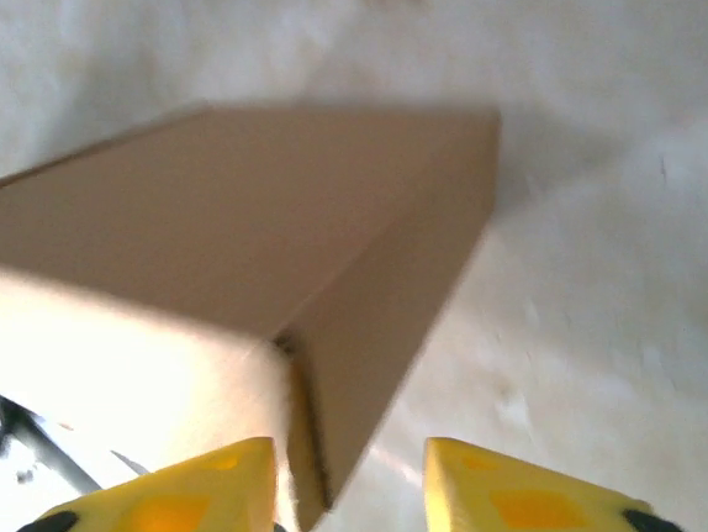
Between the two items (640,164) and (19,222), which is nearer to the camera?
(19,222)

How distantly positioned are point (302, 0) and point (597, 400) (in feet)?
0.830

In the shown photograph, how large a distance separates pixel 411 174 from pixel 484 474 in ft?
0.281

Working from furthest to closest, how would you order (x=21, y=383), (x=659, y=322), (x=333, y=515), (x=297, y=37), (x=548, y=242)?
1. (x=297, y=37)
2. (x=333, y=515)
3. (x=548, y=242)
4. (x=659, y=322)
5. (x=21, y=383)

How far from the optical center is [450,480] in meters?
0.075

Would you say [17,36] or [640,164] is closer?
[640,164]

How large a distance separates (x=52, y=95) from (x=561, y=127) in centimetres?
35.5

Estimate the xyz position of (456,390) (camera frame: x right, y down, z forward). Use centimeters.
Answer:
(4.6, 5.5, 21.4)

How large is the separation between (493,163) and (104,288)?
166 millimetres

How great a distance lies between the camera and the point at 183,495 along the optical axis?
68 millimetres

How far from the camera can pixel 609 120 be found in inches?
7.98

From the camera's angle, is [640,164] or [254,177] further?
[640,164]

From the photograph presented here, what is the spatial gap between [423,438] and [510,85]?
16.4cm

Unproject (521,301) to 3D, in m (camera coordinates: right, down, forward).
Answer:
(0.071, 0.015, 0.208)

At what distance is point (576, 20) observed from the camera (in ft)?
0.698

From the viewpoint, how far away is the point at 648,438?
18.3cm

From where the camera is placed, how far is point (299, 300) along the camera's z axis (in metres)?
0.090

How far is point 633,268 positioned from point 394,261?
4.97 inches

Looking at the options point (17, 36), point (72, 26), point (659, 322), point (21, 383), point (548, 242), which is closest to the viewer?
point (21, 383)

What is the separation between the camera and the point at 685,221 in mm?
187

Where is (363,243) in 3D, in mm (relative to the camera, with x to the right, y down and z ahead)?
(2, -5, 106)

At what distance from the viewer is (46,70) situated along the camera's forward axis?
367 millimetres

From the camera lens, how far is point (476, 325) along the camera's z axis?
0.703 feet
